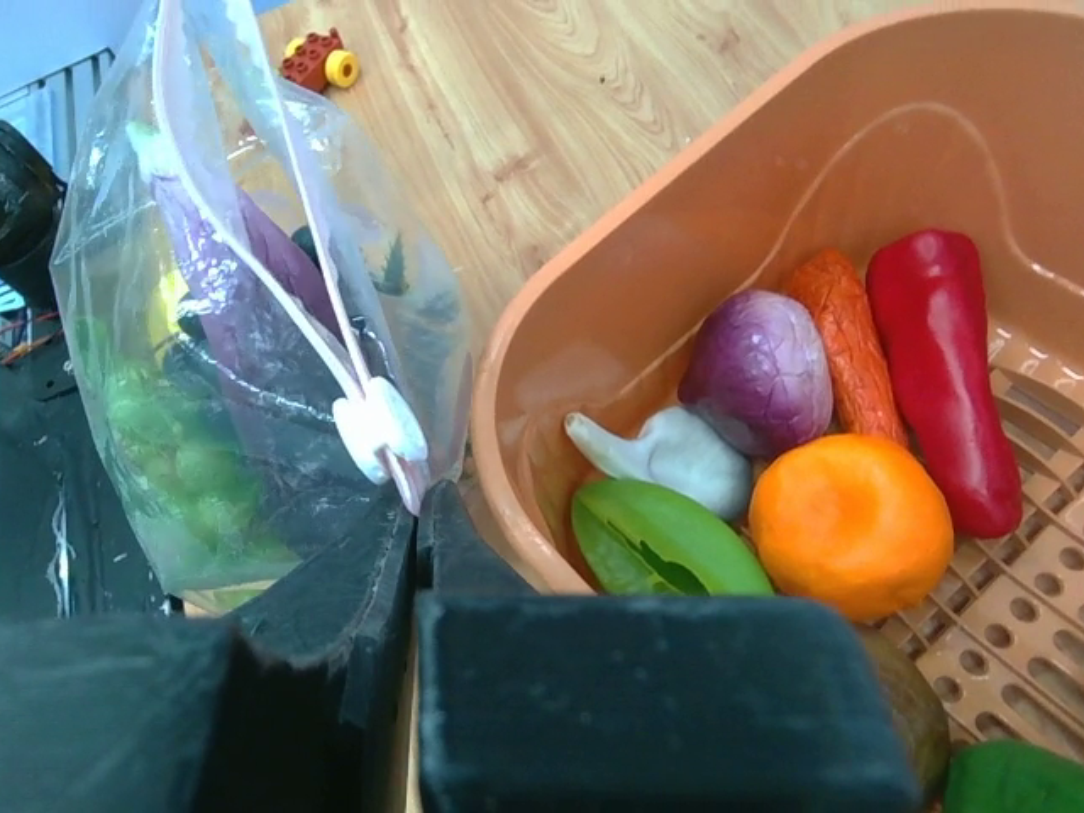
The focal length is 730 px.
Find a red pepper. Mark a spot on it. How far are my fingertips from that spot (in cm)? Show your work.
Where the fingertips would meet: pixel (422, 490), depth ≈ 14.9 cm
Red pepper: pixel (925, 270), depth ≈ 32.3 cm
Ahead = object depth - fingertip depth = 32.3 - 14.9 = 17.4 cm
Right of the fingertips ≈ 21.8 cm
Down from the fingertips ≈ -7.7 cm
Total distance = √(ahead² + right² + down²) = √(17.4² + 21.8² + (-7.7)²) = 28.9 cm
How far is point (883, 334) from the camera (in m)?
0.336
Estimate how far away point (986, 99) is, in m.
0.284
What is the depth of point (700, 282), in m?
0.319
